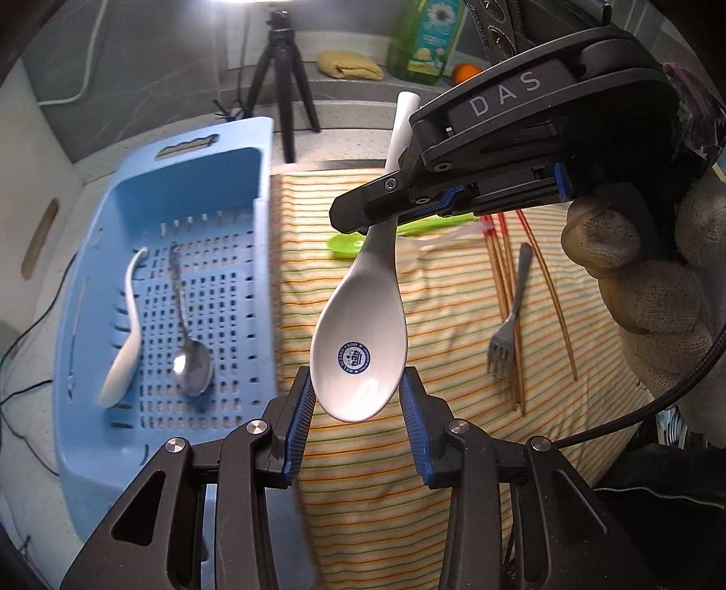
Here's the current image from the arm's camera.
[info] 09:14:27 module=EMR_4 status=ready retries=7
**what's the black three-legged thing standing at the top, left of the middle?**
it's a small black tripod.

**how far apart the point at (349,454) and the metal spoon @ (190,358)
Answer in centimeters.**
13.8 cm.

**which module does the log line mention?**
the log line mentions module EMR_4.

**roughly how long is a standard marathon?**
about 42 km

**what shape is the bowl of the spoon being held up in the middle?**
it's a long oval that narrows toward the handle.

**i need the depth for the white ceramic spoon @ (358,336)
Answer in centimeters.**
11.8 cm.

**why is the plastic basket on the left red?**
it isn't red, the basket is blue.

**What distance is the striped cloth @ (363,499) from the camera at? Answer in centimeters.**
15.0 cm.

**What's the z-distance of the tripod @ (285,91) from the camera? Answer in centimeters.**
25.4 cm.

